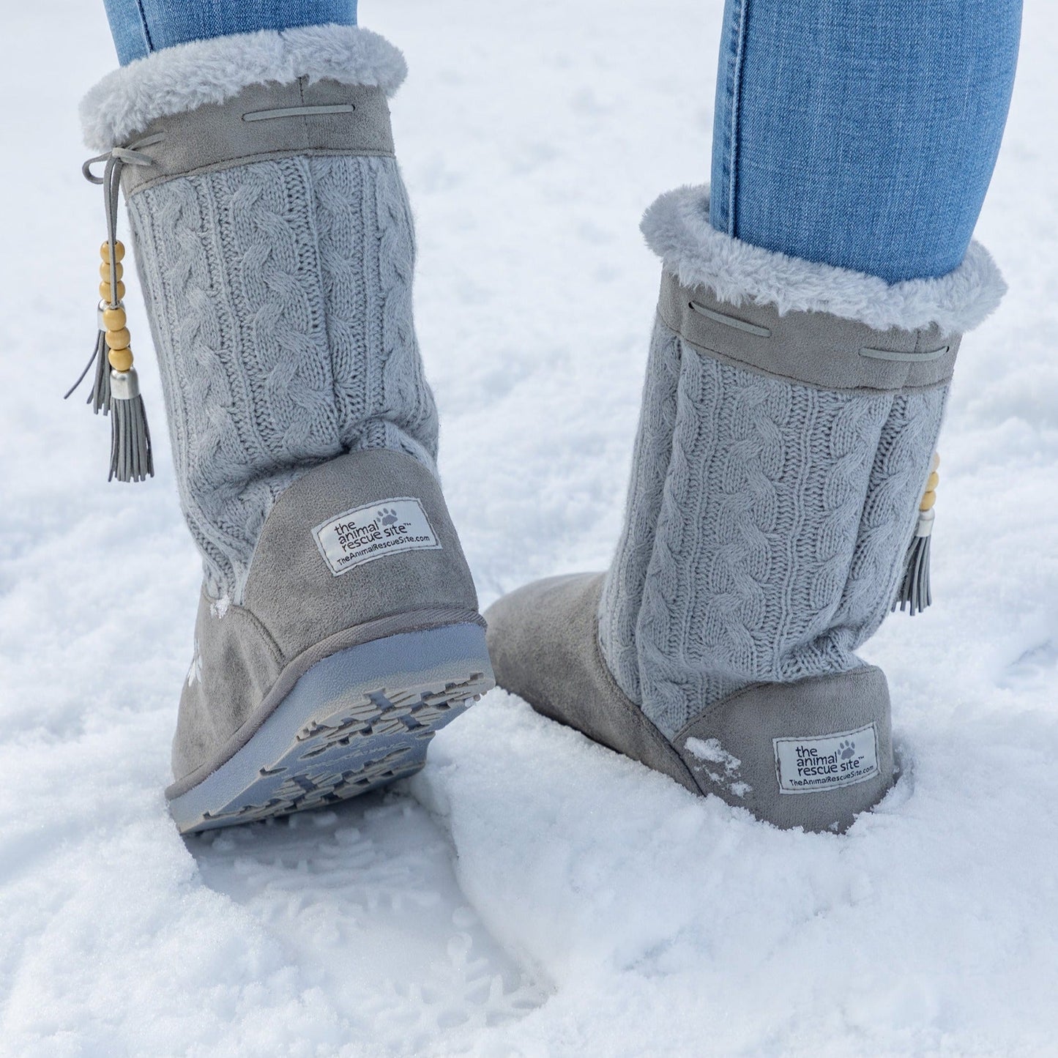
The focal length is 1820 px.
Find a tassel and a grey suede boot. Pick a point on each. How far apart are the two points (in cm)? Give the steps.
Tassel: at (118, 337), depth ≈ 77.9 cm
Grey suede boot: at (292, 420), depth ≈ 73.1 cm
Offset across the image ≈ 8.9 cm
Depth offset = 77.9 − 73.1 = 4.8 cm
Straight-line distance = √(offset across the image² + depth offset²) = √(8.9² + 4.8²) = 10.1 cm
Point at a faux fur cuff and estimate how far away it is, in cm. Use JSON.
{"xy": [813, 280], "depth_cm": 69.0}
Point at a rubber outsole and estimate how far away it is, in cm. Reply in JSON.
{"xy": [344, 729], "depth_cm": 71.3}
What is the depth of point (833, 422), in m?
0.71
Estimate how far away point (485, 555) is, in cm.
104.4
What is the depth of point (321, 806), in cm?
81.5
